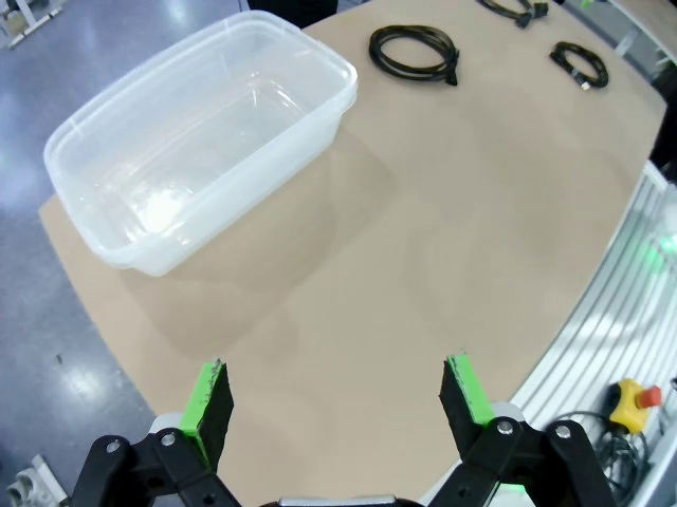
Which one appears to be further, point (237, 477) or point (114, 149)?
point (114, 149)

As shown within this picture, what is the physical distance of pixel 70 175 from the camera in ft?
1.17

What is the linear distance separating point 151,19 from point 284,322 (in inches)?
90.41

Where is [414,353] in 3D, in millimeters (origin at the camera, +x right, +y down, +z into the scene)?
(84, 102, 407)

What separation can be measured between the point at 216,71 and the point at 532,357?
55.0 centimetres

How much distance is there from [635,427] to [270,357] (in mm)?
616

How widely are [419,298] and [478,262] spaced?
93 millimetres

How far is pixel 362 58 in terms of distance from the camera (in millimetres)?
554

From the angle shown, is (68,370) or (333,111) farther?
(68,370)

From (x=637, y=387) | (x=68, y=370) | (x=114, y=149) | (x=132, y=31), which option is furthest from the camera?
(x=132, y=31)

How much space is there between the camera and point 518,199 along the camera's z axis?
489mm

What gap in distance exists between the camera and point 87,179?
1.319 feet

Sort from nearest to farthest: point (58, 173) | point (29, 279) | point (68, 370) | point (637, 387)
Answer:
1. point (58, 173)
2. point (637, 387)
3. point (68, 370)
4. point (29, 279)

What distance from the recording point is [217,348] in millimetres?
390

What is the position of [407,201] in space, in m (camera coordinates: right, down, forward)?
(0.087, -0.073, 0.470)

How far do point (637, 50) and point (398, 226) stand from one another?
2591mm

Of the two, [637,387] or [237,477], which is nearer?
[237,477]

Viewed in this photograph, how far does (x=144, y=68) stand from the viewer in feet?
1.23

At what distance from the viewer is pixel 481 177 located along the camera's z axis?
0.49 meters

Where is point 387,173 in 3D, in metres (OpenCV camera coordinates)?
(0.064, -0.111, 0.481)

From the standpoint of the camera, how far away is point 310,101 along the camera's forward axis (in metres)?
0.47

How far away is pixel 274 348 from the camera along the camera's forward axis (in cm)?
39.6

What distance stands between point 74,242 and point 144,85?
0.22 metres
